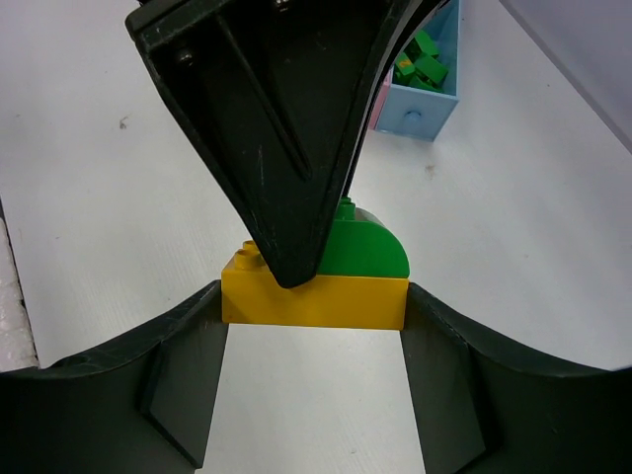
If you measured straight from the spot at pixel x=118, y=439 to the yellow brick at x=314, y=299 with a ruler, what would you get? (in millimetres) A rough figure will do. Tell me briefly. 75 millimetres
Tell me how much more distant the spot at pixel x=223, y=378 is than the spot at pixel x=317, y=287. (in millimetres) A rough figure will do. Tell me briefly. Close to 218 millimetres.
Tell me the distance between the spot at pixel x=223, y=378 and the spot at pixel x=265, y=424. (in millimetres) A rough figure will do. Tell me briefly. Roughly 54 millimetres in a straight line.
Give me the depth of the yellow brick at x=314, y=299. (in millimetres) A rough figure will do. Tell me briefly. Depth: 132 millimetres.
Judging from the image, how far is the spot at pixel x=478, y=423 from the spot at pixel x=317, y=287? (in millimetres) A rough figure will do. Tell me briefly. Looks like 68 millimetres.
